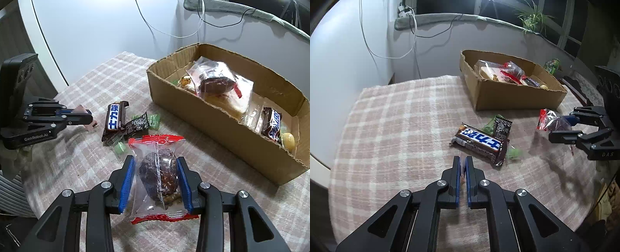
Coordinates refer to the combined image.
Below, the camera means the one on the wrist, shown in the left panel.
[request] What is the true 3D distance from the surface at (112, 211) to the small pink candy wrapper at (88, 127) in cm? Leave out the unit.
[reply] 17.0
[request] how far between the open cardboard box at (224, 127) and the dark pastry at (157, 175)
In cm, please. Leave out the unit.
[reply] 9.0
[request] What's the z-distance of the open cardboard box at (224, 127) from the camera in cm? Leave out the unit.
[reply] 13.2
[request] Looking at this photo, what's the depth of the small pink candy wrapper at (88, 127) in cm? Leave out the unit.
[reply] 20.2
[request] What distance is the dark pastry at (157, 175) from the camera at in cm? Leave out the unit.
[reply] 9.2
